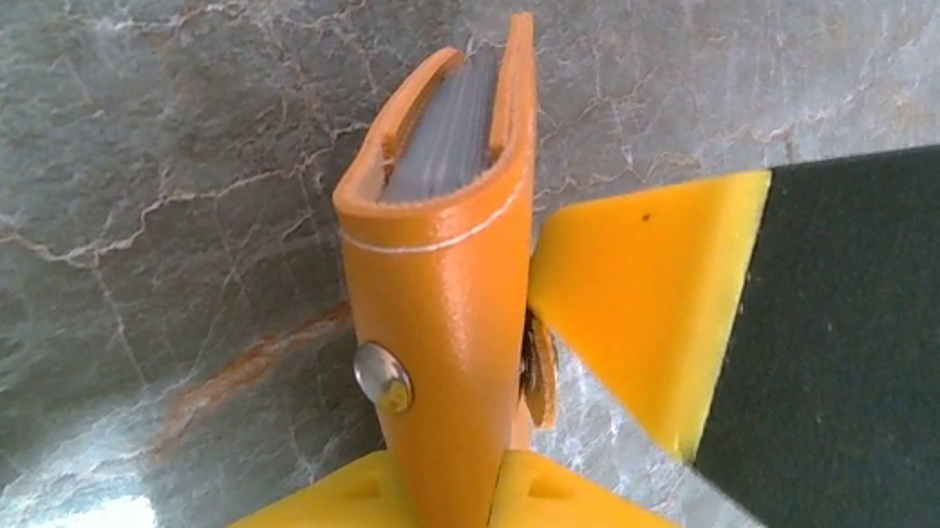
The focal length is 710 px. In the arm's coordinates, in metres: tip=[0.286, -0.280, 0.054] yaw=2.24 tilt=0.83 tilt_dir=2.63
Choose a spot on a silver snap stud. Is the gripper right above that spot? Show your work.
Silver snap stud: at (384, 377)
Where the gripper would land: (280, 401)
Offset right in the image ~ -0.023 m (measured in the arm's xy plane; from this camera angle, the point appears right of the landing spot)
Offset up in the image ~ 0.027 m
Image right, in the arm's axes = (cos(yaw), sin(yaw)) = (cos(2.24), sin(2.24)) = (-0.620, 0.784)
Image up, in the arm's axes = (-sin(yaw), cos(yaw)) = (-0.784, -0.620)
Move = offset right * image right + offset up * image up = -0.023 * (-0.620, 0.784) + 0.027 * (-0.784, -0.620) = (-0.007, -0.035) m
Target = tip + move = (0.286, -0.280) + (-0.007, -0.035) = (0.279, -0.315) m
Distance to move = sqrt((-0.007)**2 + (-0.035)**2) = 0.036 m
Lined up (within 0.02 m)? 0.036 >= 0.02, so no
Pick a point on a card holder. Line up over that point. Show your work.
Card holder: at (445, 264)
Where the gripper would land: (280, 401)
Offset right in the image ~ -0.020 m (measured in the arm's xy plane; from this camera angle, the point appears right of the landing spot)
Offset up in the image ~ 0.038 m
Image right, in the arm's axes = (cos(yaw), sin(yaw)) = (cos(2.24), sin(2.24)) = (-0.620, 0.784)
Image up, in the arm's axes = (-sin(yaw), cos(yaw)) = (-0.784, -0.620)
Move = offset right * image right + offset up * image up = -0.020 * (-0.620, 0.784) + 0.038 * (-0.784, -0.620) = (-0.017, -0.039) m
Target = tip + move = (0.286, -0.280) + (-0.017, -0.039) = (0.269, -0.319) m
Distance to move = sqrt((-0.017)**2 + (-0.039)**2) = 0.043 m
Already lined up (within 0.02 m)? 0.043 >= 0.02, so no
